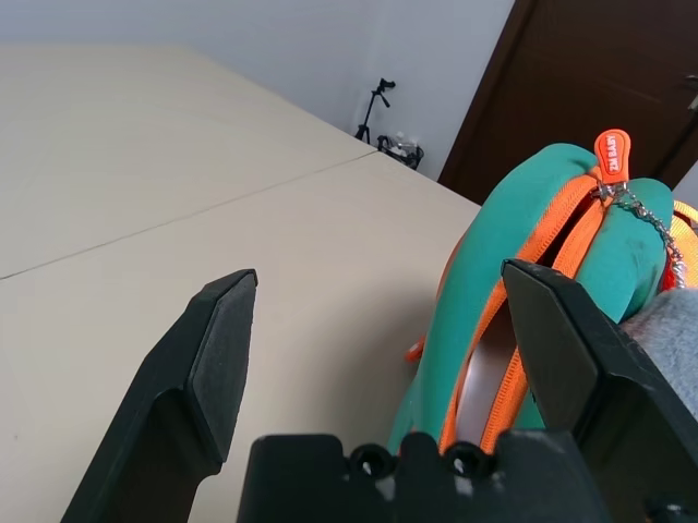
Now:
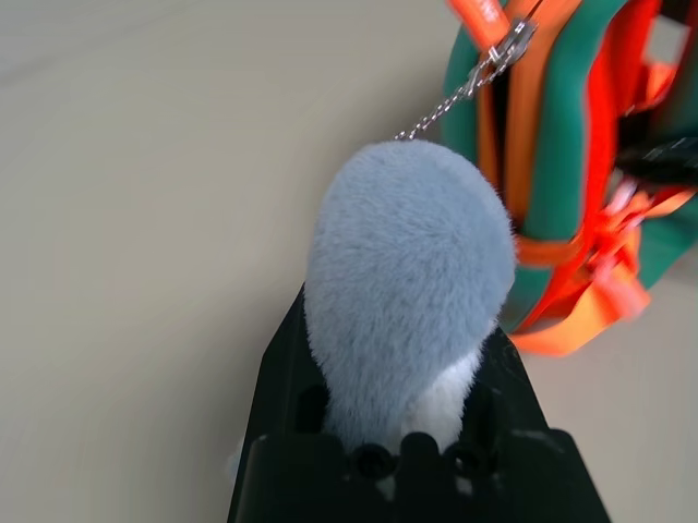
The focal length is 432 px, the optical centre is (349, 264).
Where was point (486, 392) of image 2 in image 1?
on the gripper
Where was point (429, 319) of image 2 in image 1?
out of view
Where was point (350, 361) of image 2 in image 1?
out of view
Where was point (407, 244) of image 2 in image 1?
out of view
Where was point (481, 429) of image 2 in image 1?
on the gripper
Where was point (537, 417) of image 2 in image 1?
on the gripper
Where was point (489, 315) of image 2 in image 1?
out of view
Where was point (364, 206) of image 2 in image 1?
out of view
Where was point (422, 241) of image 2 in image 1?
out of view
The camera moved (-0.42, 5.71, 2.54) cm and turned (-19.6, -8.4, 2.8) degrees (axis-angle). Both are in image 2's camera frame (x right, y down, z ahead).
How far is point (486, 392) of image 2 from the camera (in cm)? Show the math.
Match in image 1: it moves with the camera, so can't triangulate
Depth ≈ 7.9 cm
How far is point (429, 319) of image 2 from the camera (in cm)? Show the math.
Match in image 1: out of view, so can't triangulate
Depth ≈ 7.4 cm
